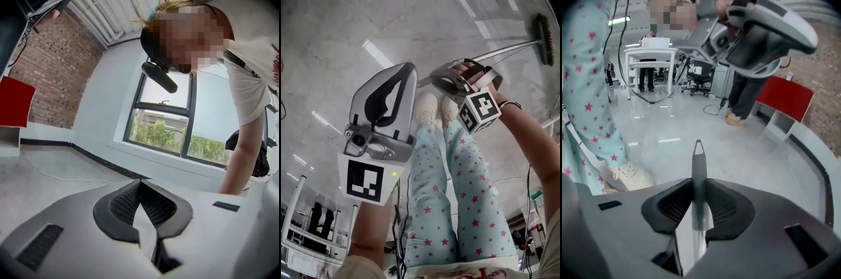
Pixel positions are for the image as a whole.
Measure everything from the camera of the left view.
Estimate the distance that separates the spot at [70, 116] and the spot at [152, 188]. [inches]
78.0 in
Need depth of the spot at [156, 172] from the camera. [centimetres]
88.1 cm
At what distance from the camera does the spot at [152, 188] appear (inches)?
3.3 in
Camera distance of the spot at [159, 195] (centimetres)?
7.5 cm
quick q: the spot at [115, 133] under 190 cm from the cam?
yes
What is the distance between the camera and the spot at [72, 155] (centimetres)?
106.7 cm
